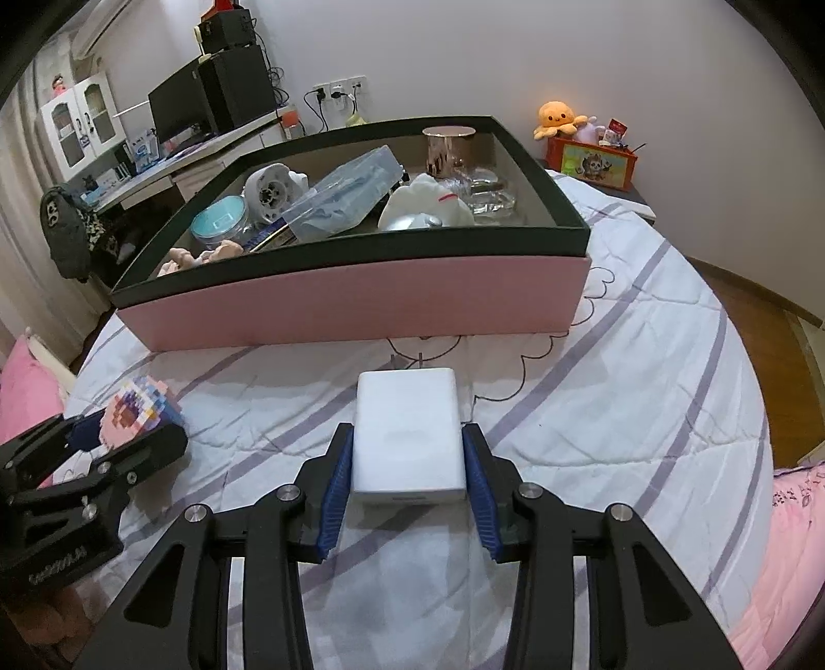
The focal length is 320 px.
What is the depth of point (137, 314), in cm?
14.9
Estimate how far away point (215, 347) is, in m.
0.17
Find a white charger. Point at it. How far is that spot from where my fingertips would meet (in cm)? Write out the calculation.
Where the fingertips would meet: at (408, 441), depth: about 12.9 cm
White charger: at (408, 452), depth: about 9.4 cm
Ahead = object depth - fingertip depth = 9.4 - 12.9 = -3.5 cm
Right of the fingertips: about -0.1 cm
Down from the fingertips: about -0.6 cm
Straight-line distance = sqrt(ahead^2 + right^2 + down^2) = sqrt((-3.5)^2 + (-0.1)^2 + (-0.6)^2) = 3.6 cm
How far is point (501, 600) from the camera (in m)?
0.08
